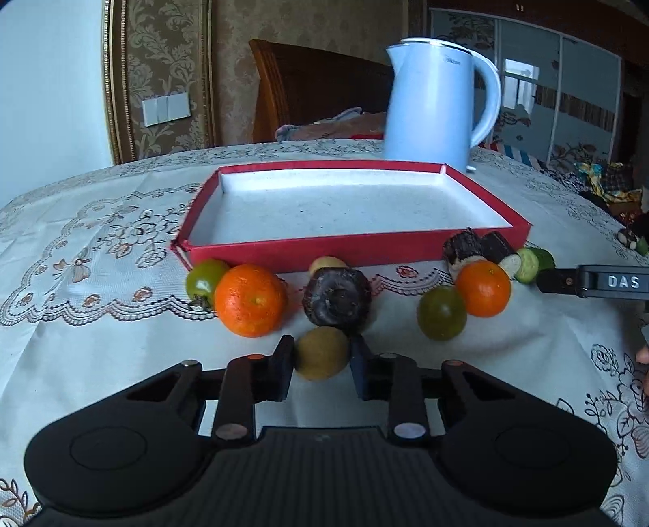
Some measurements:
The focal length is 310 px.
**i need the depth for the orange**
approx. 6.6 inches

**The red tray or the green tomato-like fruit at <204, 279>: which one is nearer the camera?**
the green tomato-like fruit

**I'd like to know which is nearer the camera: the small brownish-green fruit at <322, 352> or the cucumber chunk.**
the small brownish-green fruit

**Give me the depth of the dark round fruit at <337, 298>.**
approx. 7.0 inches

